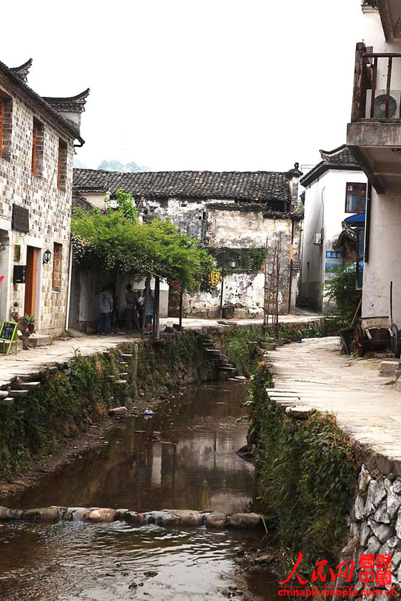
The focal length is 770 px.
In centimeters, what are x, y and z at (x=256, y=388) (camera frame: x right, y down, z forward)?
(91, 144, 1255)

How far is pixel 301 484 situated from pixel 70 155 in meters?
15.0

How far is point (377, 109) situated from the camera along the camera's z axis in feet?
43.5

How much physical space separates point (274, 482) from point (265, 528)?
1.10 m

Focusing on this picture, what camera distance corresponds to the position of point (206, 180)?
36.4 metres

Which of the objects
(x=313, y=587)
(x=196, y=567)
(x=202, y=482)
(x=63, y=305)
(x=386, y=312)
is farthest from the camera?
(x=63, y=305)

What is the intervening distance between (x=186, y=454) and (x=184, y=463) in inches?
28.0

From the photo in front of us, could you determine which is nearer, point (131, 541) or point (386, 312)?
point (131, 541)

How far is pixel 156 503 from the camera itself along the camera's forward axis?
9789 millimetres

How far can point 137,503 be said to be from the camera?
9.77 metres

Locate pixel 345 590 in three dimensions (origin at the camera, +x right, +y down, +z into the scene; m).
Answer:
(0.95, 1.89, 5.05)

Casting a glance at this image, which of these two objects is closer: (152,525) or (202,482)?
(152,525)

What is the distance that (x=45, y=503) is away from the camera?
31.0ft

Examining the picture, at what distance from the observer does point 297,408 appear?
7.61 meters

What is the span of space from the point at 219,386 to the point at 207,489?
1210cm

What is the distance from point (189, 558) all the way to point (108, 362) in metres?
8.93

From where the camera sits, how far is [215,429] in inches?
608

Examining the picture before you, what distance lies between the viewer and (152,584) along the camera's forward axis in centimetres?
679

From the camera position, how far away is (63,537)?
789cm

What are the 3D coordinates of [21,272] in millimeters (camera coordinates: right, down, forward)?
(-3742, -595, 16188)

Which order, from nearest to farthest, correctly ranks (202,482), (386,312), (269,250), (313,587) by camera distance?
(313,587)
(202,482)
(386,312)
(269,250)

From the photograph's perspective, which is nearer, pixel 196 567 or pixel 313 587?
pixel 313 587

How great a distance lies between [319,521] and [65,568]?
2612mm
